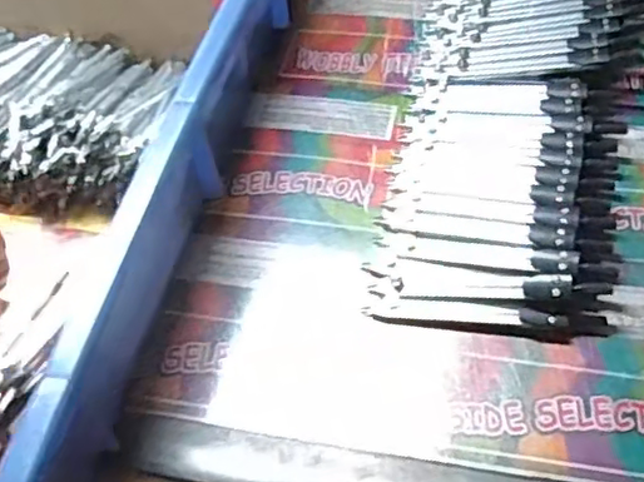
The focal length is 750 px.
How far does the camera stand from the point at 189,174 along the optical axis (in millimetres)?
392

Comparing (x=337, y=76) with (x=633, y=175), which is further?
(x=337, y=76)

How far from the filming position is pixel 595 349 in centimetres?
35.0

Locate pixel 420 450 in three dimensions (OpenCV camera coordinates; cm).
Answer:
(4.5, 9.3, 33.5)

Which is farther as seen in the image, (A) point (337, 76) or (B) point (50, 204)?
(A) point (337, 76)

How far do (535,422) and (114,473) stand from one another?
18.8 centimetres

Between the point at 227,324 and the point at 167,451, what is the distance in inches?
2.72

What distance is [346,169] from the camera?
1.430 feet

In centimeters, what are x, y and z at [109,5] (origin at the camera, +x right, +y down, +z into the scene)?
(-12.9, -14.5, 46.5)

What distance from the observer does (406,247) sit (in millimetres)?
388

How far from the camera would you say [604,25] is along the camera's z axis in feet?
1.436

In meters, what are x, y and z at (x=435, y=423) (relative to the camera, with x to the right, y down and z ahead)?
(0.053, 0.083, 0.343)

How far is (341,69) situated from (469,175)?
130 mm

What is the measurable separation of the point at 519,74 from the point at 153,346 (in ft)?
0.854

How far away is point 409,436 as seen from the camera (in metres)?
0.341

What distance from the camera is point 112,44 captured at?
47.9 centimetres

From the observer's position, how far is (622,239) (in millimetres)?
383

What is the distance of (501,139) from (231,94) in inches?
6.35

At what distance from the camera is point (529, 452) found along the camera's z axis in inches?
12.81

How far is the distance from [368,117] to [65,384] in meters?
0.250
